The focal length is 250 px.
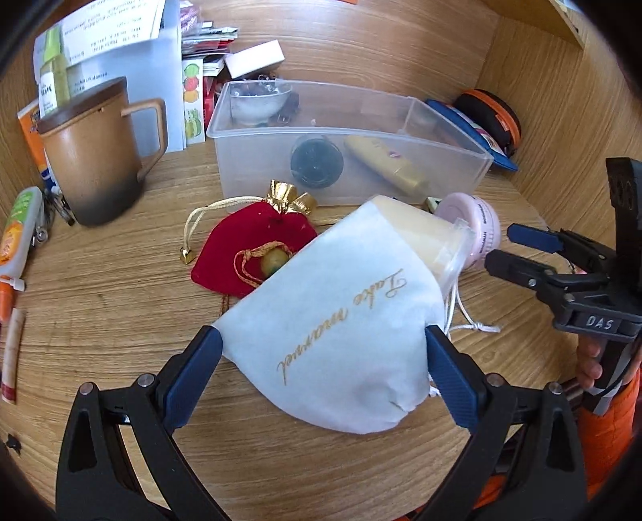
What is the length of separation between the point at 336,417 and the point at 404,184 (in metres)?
0.191

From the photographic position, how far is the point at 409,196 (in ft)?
0.730

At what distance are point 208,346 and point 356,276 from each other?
2.82 inches

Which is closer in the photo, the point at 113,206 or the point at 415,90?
the point at 113,206

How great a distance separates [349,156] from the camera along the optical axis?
0.550 ft

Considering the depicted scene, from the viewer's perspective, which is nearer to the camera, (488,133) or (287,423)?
(287,423)

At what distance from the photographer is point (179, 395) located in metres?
0.064

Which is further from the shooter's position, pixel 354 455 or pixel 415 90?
pixel 415 90

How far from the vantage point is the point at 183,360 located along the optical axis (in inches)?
2.97

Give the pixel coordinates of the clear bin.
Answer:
(349, 132)

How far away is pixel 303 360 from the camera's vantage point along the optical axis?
0.095 meters

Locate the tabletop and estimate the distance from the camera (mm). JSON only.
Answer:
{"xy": [120, 301], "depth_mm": 124}

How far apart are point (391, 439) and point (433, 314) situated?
0.076m

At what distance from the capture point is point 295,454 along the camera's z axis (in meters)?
0.095

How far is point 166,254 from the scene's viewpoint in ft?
0.504

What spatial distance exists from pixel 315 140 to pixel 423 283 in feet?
0.368

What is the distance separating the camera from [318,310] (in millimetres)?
102

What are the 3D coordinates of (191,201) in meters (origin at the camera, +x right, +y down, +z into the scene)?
(-0.113, -0.051, 0.190)

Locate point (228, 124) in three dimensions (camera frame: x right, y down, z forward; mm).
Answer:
(-77, -113, 174)

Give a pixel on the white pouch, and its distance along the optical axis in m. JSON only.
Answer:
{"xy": [333, 320], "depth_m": 0.099}
